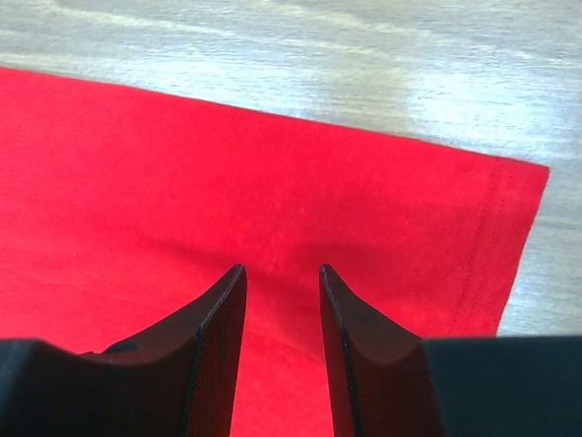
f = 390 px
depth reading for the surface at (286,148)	177 millimetres
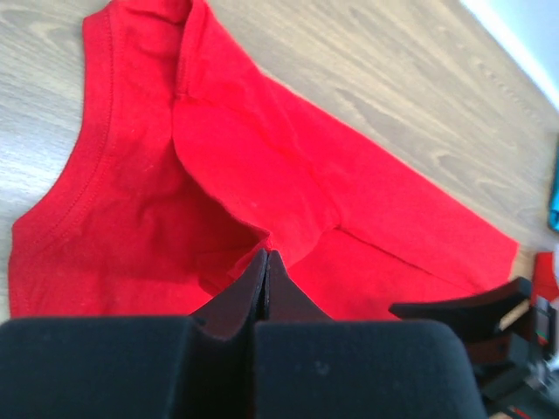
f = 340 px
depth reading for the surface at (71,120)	232 millimetres
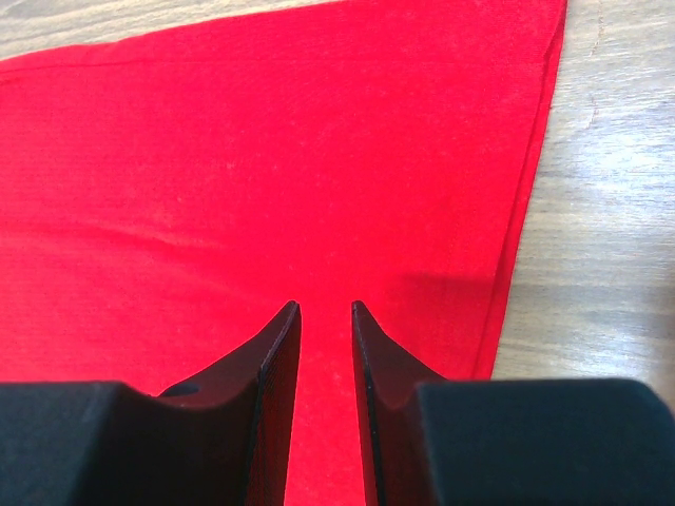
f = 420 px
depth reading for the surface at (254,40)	205 millimetres
